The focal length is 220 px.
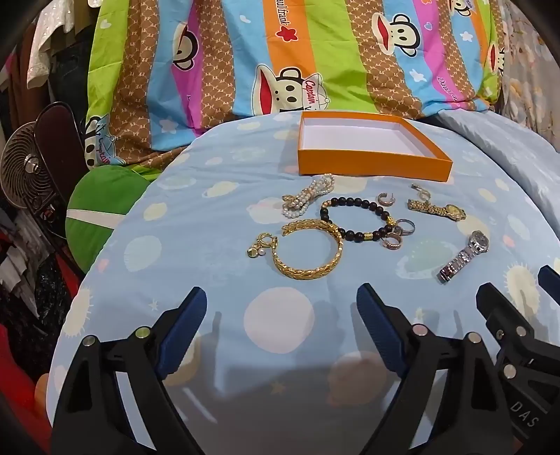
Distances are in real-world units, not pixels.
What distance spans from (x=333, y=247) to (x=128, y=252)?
208mm

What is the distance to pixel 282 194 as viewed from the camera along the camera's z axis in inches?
9.10

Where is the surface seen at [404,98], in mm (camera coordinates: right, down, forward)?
(349, -360, 449)

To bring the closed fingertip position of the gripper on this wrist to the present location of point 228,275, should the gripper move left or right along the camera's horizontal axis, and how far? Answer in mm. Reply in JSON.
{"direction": "left", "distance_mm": 40}

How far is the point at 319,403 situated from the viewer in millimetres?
90

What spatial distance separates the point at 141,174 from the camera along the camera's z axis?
0.498 metres

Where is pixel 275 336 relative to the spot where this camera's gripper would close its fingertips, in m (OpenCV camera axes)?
(-0.002, 0.035, -0.006)

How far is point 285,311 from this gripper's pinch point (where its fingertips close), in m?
0.023

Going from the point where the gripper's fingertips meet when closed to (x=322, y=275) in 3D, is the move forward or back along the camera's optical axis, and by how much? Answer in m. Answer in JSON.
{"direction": "forward", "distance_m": 0.023}

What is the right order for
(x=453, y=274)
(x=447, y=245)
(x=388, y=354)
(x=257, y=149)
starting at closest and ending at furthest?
(x=388, y=354), (x=453, y=274), (x=447, y=245), (x=257, y=149)

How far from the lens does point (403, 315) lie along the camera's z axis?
0.255 feet

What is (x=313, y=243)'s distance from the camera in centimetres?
17.8

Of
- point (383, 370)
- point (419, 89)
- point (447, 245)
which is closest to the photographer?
point (383, 370)

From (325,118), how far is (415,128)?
178mm

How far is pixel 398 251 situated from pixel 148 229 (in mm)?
256

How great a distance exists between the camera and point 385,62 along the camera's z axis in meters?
0.466

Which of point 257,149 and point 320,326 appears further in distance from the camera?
point 257,149

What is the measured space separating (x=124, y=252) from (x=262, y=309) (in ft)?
0.552

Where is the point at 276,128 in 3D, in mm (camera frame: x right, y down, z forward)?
(-6, -193, 393)

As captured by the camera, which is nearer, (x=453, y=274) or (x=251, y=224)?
(x=453, y=274)

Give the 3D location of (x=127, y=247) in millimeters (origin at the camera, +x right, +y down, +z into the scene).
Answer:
(-170, 23, 196)

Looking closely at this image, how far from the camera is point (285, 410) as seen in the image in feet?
0.292

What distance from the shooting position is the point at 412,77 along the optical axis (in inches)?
18.42

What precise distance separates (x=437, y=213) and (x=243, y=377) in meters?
0.228

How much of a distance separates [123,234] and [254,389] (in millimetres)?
226

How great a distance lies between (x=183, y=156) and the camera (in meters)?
0.353

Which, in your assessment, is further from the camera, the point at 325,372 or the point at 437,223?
the point at 437,223
